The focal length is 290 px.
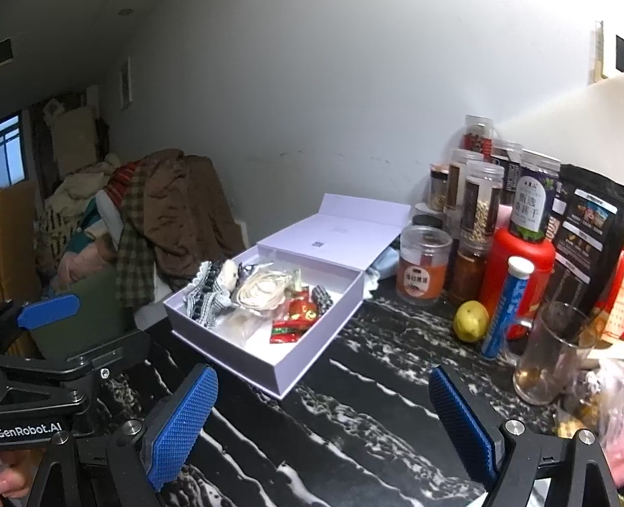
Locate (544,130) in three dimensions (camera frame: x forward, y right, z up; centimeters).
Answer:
(36.7, 42.4, 24.7)

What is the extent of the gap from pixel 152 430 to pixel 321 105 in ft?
2.53

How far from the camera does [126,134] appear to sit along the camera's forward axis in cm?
171.3

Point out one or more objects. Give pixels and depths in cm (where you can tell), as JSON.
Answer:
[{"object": "black-and-white frilled cloth", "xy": [206, 300], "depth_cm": 39.2}, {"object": "clear bag", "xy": [260, 291]}, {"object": "open pale lilac box", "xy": [283, 372], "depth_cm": 29.2}]

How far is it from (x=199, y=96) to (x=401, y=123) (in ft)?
2.83

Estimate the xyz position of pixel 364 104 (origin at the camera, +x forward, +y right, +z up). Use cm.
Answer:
(61.5, 12.0, 36.1)

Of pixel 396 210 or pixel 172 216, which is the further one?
pixel 172 216

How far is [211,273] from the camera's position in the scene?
1.408 feet

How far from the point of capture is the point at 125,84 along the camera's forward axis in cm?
148.4

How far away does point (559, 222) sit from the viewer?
0.31 meters

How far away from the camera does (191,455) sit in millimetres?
226

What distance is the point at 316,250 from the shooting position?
1.657ft

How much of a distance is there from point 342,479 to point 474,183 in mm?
408

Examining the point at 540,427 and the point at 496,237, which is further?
the point at 496,237

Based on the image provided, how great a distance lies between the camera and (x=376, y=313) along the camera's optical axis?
43.6cm

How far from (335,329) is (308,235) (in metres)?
0.24

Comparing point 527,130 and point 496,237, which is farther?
point 527,130

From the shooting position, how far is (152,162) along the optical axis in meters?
0.83
